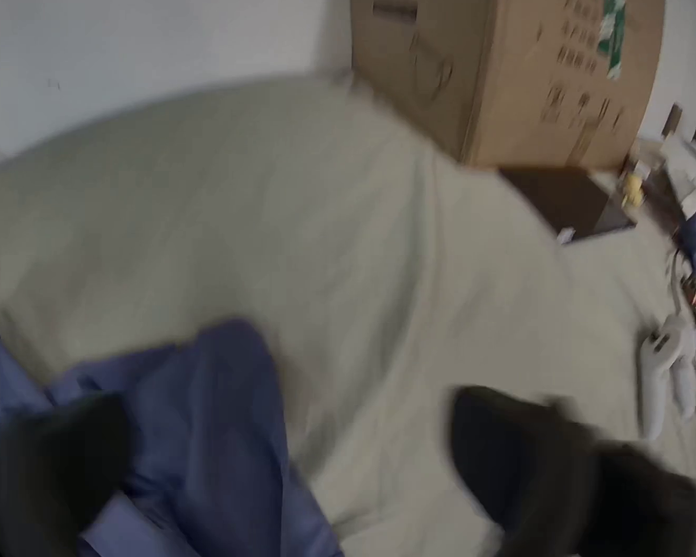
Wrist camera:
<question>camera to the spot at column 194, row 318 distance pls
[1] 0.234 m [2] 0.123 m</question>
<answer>1</answer>
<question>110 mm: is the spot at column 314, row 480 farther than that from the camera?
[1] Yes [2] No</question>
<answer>1</answer>
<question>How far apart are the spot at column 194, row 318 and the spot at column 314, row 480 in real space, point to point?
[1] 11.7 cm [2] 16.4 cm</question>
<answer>2</answer>
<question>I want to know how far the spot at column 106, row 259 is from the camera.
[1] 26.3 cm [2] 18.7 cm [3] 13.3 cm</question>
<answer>1</answer>
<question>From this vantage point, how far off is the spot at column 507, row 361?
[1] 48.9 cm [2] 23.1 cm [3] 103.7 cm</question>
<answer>2</answer>
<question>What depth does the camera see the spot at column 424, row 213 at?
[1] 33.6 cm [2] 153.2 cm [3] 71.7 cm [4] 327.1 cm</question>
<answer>1</answer>
